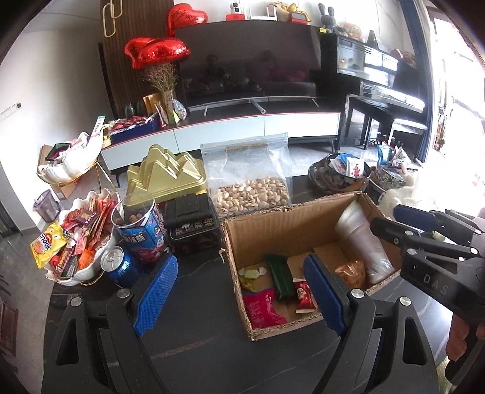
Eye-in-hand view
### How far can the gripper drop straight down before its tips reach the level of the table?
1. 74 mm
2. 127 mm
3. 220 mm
3

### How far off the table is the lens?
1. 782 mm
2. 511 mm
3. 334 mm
3

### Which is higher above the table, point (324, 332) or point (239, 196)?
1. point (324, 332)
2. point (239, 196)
2

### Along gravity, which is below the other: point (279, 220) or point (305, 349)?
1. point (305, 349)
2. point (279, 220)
1

